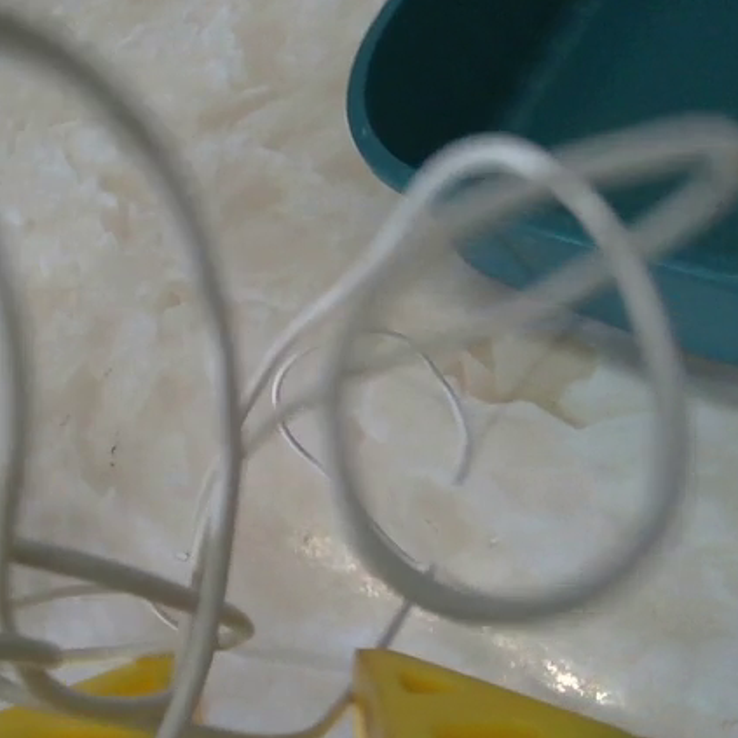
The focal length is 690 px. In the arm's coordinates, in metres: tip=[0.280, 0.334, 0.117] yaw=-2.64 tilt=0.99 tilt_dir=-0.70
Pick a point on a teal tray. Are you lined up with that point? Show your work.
Teal tray: at (552, 72)
Spot straight below the gripper: (475, 714)
Error right in the picture: about 0.055 m
Error up in the picture: about 0.199 m
Picture right, in the arm's axes = (cos(yaw), sin(yaw)) = (cos(-2.64), sin(-2.64)) = (-0.877, -0.481)
Picture up, in the arm's axes = (-sin(yaw), cos(yaw)) = (0.481, -0.877)
Move = error right * picture right + error up * picture up = 0.055 * (-0.877, -0.481) + 0.199 * (0.481, -0.877) = (0.047, -0.201) m
Target = tip + move = (0.280, 0.334) + (0.047, -0.201) = (0.327, 0.133) m
Distance to move = sqrt(0.047^2 + (-0.201)^2) = 0.206 m
Lined up (within 0.02 m)? 0.206 >= 0.02, so no
